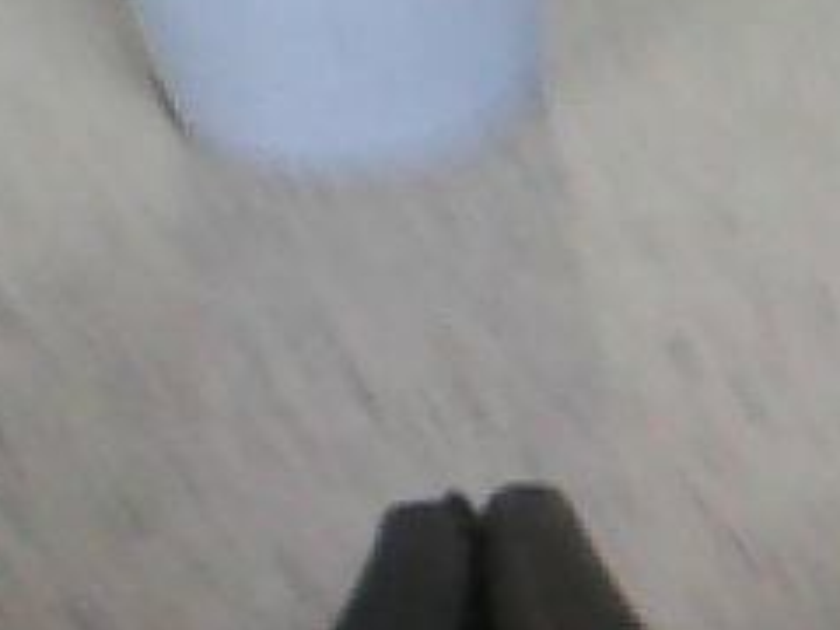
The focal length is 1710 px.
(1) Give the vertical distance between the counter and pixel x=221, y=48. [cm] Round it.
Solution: approx. 2 centimetres
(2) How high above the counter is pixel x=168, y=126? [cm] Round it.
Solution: approx. 0 centimetres
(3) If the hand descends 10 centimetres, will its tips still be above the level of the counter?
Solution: no
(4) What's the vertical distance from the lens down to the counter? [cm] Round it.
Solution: approx. 14 centimetres
